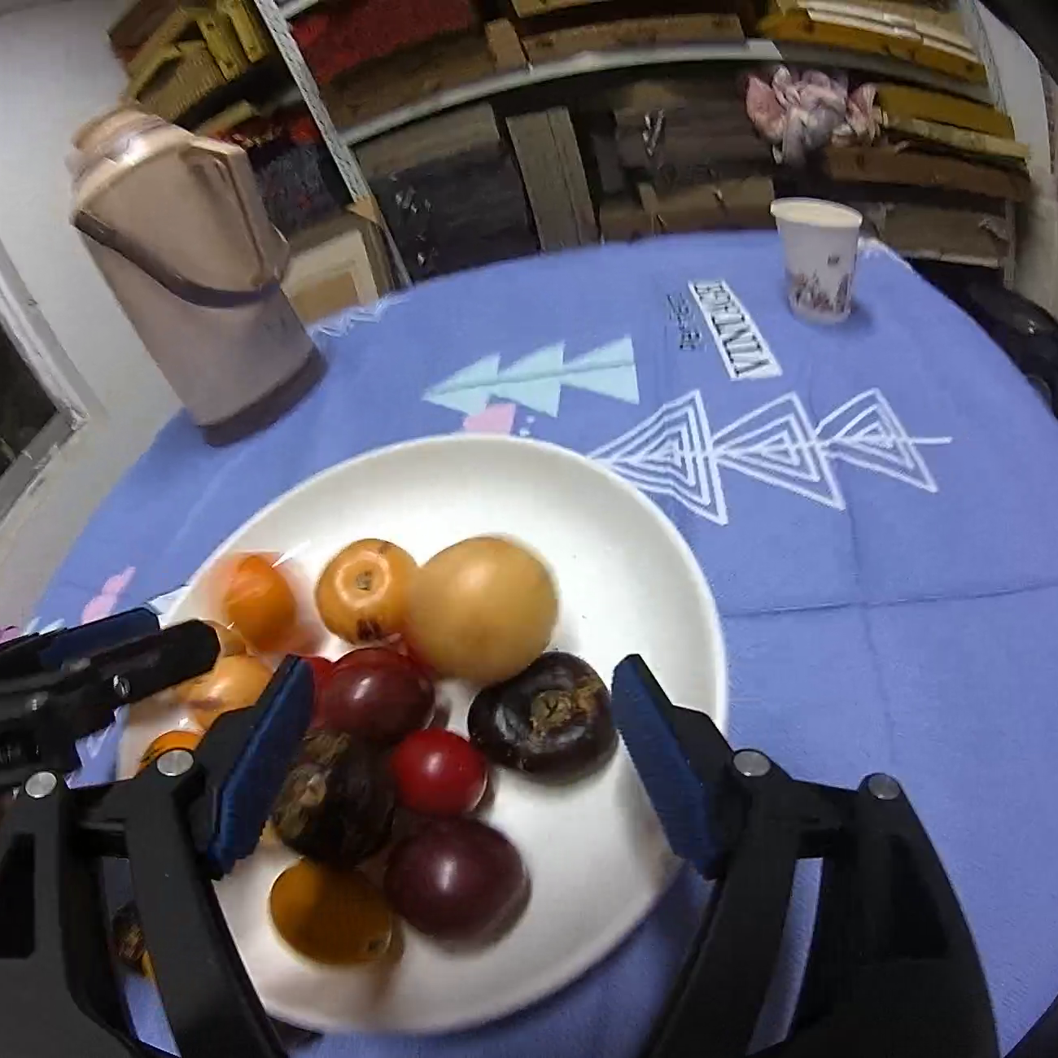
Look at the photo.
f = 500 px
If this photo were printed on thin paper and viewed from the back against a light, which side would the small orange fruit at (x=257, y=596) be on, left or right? Right.
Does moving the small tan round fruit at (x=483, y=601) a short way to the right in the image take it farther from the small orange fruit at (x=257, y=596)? Yes.
